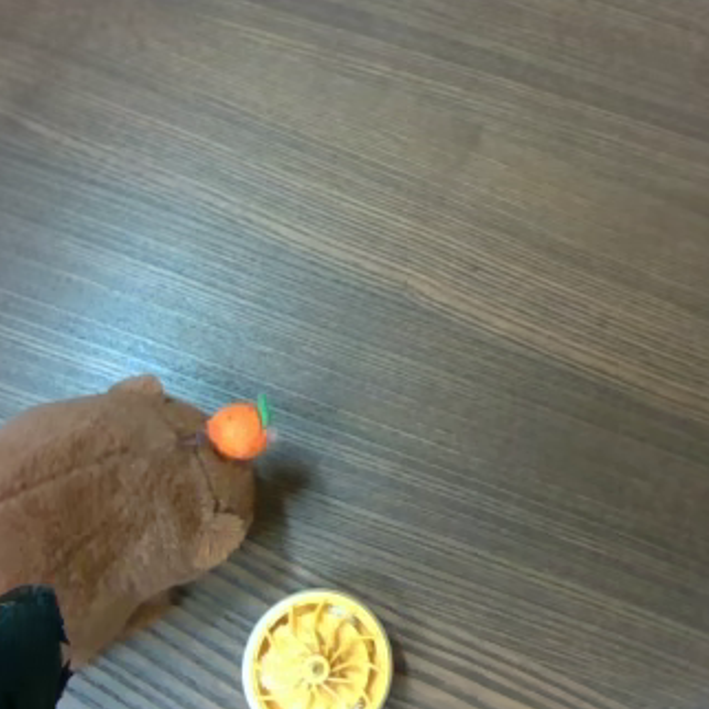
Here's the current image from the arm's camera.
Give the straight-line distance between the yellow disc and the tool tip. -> 0.16 m
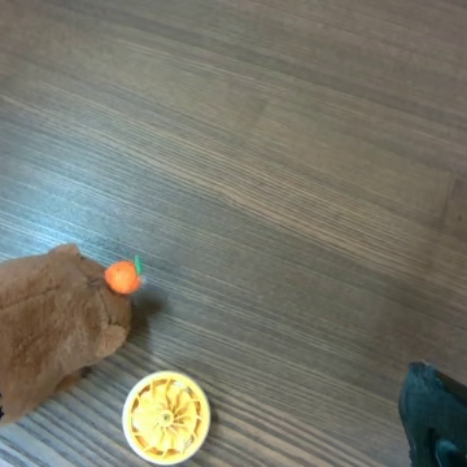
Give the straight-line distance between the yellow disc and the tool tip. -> 0.17 m
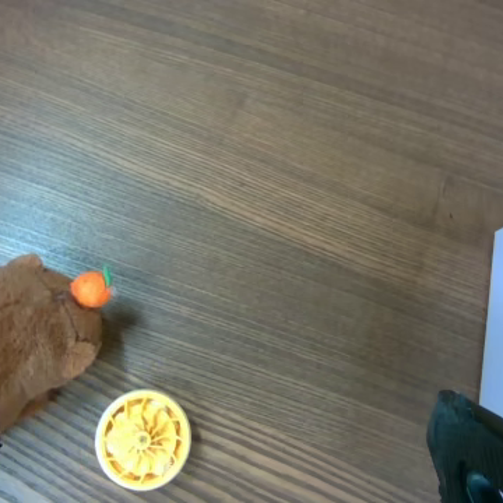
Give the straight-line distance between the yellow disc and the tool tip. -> 0.16 m
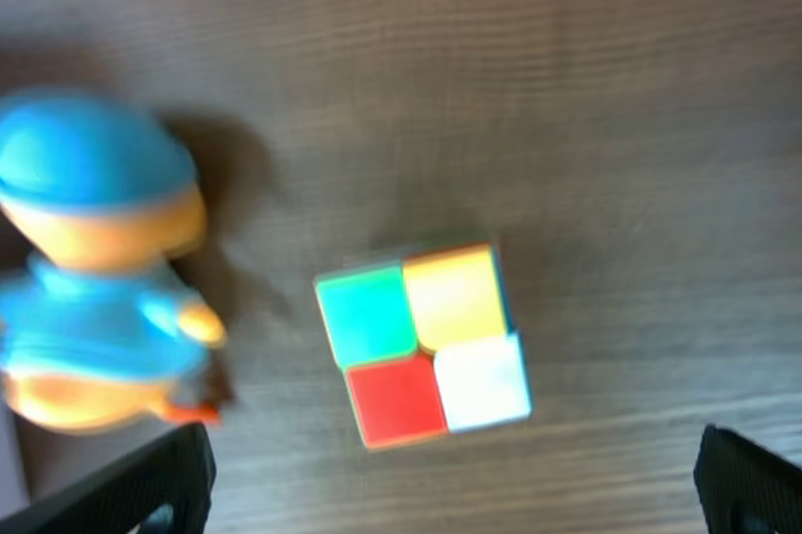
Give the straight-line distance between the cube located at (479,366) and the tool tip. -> 0.04 m
